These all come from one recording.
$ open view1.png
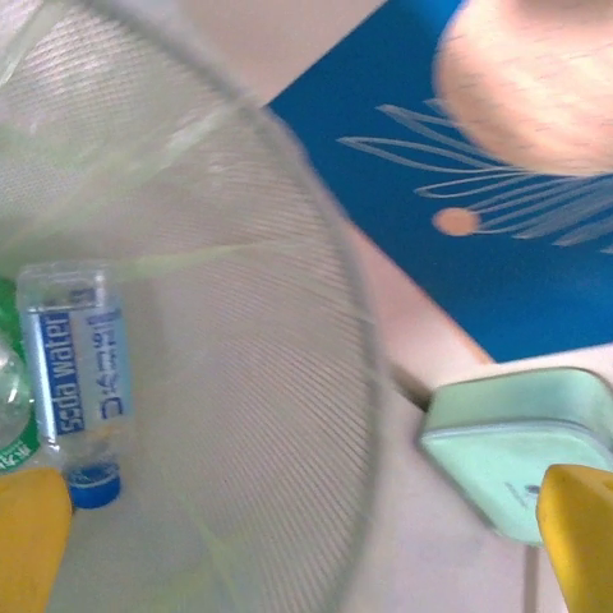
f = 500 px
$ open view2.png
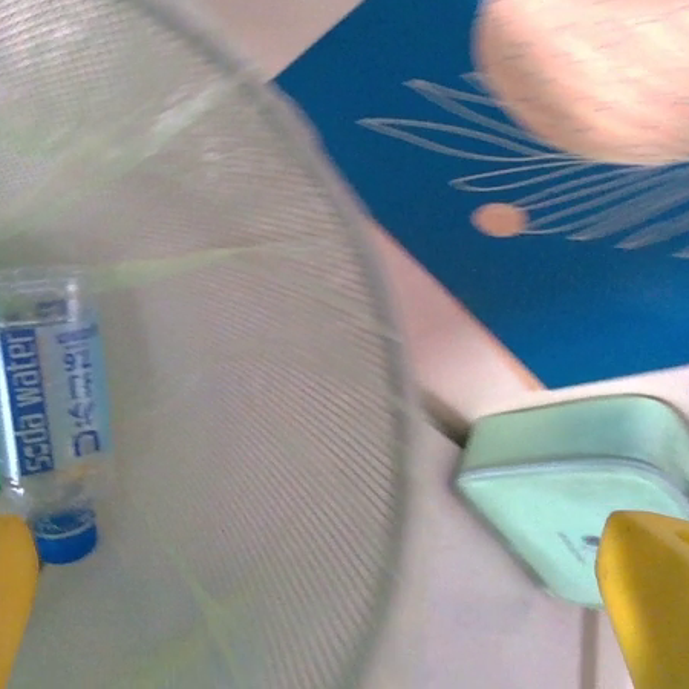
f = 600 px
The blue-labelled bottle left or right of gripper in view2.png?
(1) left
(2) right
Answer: 1
